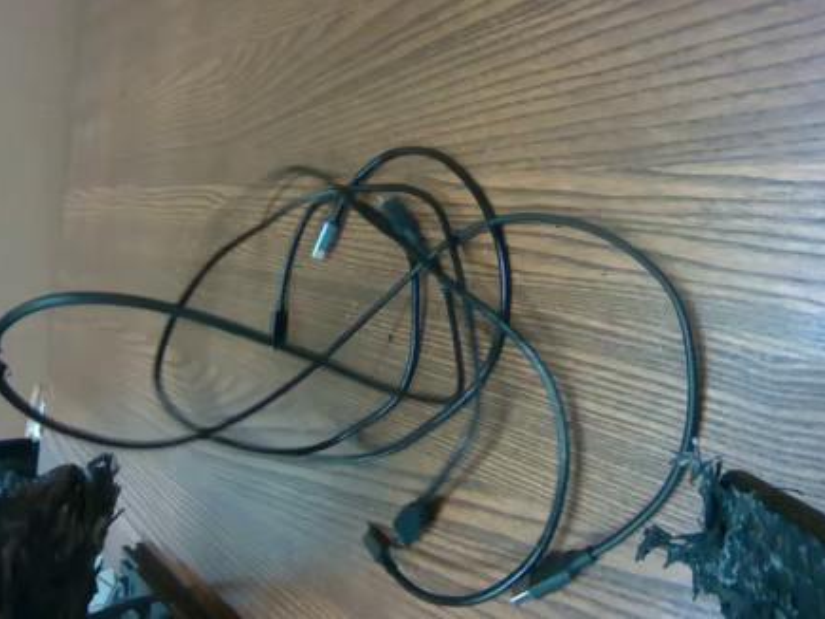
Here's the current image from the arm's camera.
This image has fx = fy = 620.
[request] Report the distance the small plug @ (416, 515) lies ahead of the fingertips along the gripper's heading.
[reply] 185 mm
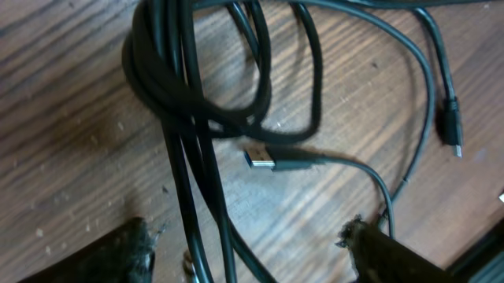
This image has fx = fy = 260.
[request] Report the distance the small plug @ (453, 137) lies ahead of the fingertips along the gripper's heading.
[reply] 95 mm
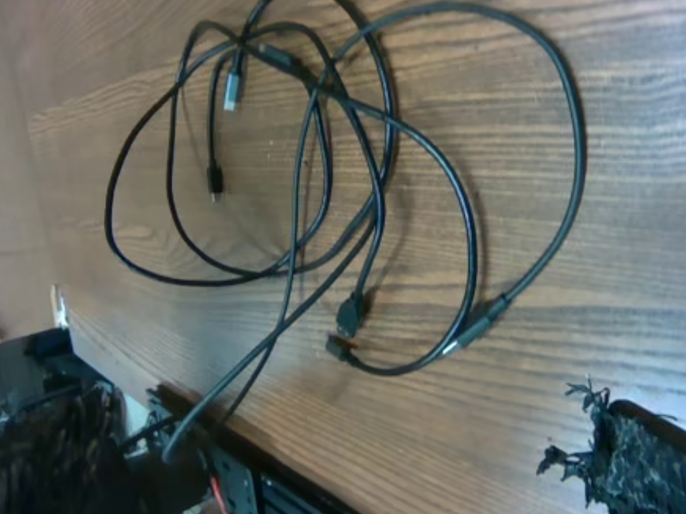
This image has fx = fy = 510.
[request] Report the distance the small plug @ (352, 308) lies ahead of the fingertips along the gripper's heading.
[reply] 210 mm
